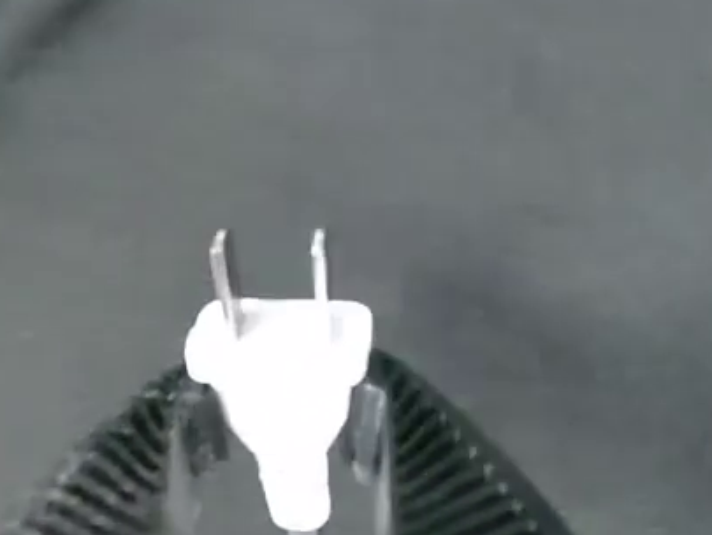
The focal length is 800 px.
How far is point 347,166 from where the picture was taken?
0.145 metres

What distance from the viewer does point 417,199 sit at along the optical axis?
0.147 meters

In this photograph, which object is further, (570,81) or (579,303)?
(579,303)

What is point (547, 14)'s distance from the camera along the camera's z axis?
0.128 meters

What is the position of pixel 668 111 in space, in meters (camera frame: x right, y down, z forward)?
(0.051, -0.026, 0.134)

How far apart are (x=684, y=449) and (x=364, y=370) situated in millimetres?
85

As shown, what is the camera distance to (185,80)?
0.140 metres

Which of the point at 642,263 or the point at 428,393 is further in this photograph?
the point at 642,263

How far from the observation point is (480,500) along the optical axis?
0.097 metres

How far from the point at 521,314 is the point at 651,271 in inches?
0.98

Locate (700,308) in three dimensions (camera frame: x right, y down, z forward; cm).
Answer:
(6.4, 0.8, 15.2)

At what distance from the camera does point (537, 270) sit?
0.152 meters

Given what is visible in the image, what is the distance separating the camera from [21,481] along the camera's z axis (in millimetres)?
198

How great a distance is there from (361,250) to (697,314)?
6.4cm

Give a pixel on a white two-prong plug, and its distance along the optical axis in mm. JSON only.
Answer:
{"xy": [282, 366], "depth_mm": 117}

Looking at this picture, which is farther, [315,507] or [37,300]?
[37,300]

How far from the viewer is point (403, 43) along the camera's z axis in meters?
0.133
